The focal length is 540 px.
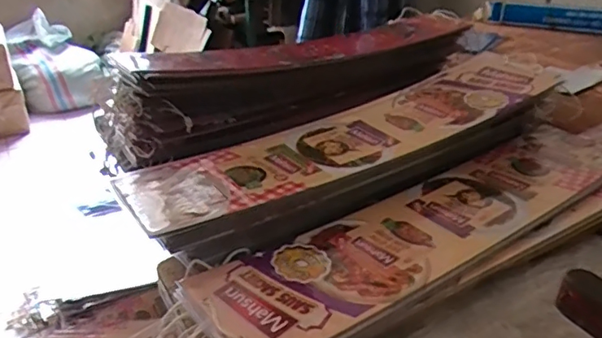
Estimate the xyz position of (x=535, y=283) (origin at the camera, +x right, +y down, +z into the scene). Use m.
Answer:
(0.227, 0.110, 0.521)

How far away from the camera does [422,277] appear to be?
48.4 cm

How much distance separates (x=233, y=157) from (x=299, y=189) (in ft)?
0.310

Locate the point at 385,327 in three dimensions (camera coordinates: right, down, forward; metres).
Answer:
(0.070, 0.131, 0.445)

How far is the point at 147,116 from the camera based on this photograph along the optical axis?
2.210 feet

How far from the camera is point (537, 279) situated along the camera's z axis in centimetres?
52.5

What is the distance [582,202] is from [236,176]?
387mm

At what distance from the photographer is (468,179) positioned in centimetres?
63.7

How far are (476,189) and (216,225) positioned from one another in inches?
12.09

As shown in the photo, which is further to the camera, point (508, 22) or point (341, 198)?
point (508, 22)

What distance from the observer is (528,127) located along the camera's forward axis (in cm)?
75.5

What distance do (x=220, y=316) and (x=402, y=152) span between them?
278 mm

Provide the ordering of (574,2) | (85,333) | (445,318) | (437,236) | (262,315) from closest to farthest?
(262,315), (445,318), (437,236), (85,333), (574,2)

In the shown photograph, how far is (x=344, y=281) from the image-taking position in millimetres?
473

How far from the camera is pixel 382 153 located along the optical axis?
1.967 ft

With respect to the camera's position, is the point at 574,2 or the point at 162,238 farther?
the point at 574,2

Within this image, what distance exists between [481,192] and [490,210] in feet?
0.118

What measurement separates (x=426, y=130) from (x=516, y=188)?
123mm

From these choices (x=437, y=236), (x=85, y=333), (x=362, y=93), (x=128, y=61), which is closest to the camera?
(x=437, y=236)

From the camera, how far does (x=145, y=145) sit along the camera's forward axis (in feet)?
2.301

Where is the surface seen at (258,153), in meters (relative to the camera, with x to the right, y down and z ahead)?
(-0.047, -0.018, 0.595)

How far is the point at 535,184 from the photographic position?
632 mm

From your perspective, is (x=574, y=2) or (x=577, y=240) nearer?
(x=577, y=240)
